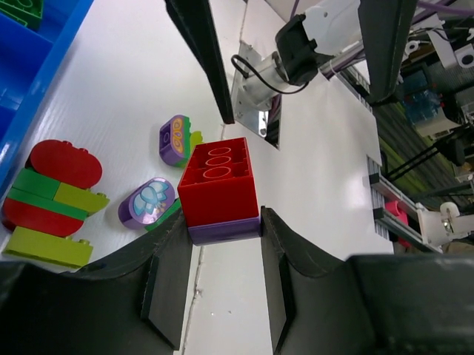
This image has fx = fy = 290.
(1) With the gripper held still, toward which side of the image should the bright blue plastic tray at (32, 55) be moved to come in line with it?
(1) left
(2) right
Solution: 2
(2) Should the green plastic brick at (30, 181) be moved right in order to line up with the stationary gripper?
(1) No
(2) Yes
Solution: 2
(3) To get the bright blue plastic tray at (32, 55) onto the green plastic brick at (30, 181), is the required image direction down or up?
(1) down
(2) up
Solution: 1
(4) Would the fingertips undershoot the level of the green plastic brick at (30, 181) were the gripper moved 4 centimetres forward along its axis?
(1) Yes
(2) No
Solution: 1
